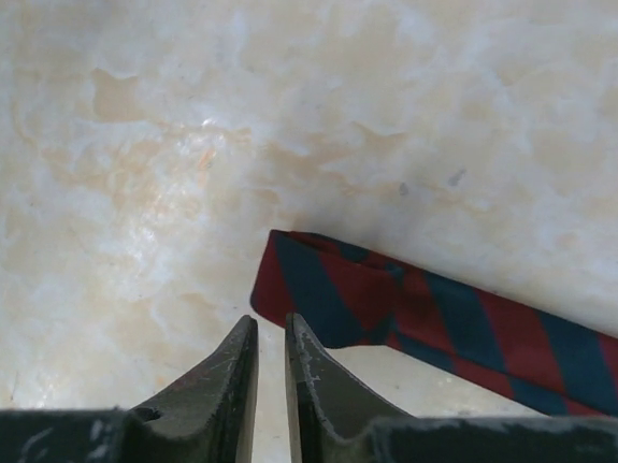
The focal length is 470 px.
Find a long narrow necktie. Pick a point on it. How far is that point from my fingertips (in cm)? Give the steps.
Where the fingertips would meet: pixel (271, 325), depth ≈ 14.9 cm
Long narrow necktie: pixel (370, 301), depth ≈ 21.8 cm
Forward = object depth - fingertip depth = 21.8 - 14.9 = 6.9 cm
Right of the fingertips ≈ 4.4 cm
Down from the fingertips ≈ -0.1 cm
Distance = √(forward² + right² + down²) = √(6.9² + 4.4² + (-0.1)²) = 8.2 cm
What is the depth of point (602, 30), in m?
0.206
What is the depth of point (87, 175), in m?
0.267
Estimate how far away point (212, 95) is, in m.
0.247
